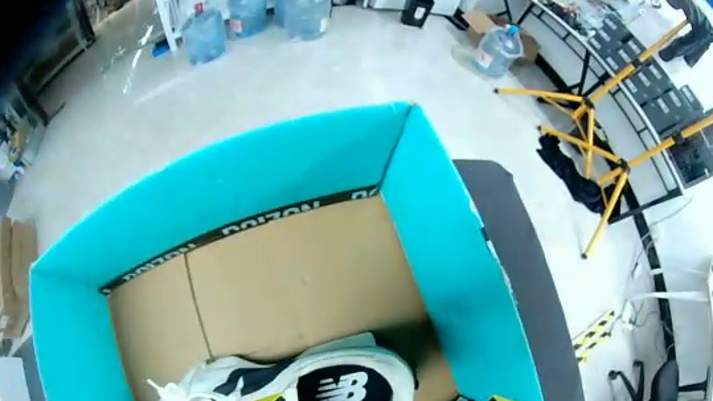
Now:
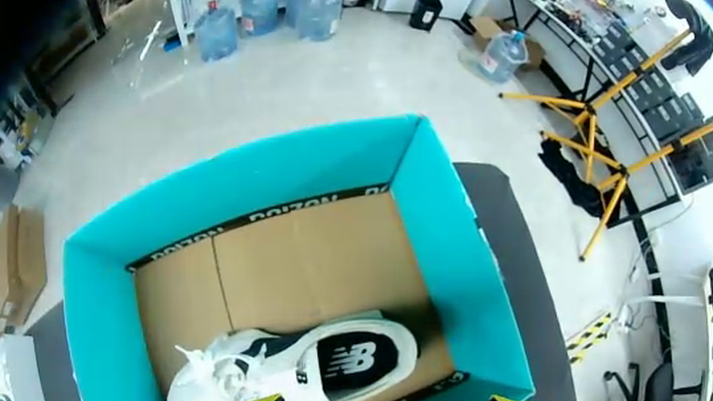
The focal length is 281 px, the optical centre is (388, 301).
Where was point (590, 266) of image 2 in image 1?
[592, 263]
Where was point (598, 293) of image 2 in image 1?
[601, 290]
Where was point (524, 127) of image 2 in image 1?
[521, 123]
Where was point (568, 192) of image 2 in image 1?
[568, 188]
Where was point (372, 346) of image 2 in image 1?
[363, 376]
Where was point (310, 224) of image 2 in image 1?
[290, 235]
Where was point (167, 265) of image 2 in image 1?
[140, 286]
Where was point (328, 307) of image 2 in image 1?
[313, 331]
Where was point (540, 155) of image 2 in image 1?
[538, 151]
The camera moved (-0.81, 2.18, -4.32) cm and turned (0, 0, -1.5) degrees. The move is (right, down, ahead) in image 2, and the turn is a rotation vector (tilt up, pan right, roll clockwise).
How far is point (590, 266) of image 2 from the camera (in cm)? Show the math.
Match in image 1: (592, 263)
Lens distortion: too large to triangulate
Estimated depth ≈ 152.1 cm
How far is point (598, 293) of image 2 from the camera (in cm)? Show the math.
Match in image 1: (601, 290)
Lens distortion: too large to triangulate
Estimated depth ≈ 151.6 cm
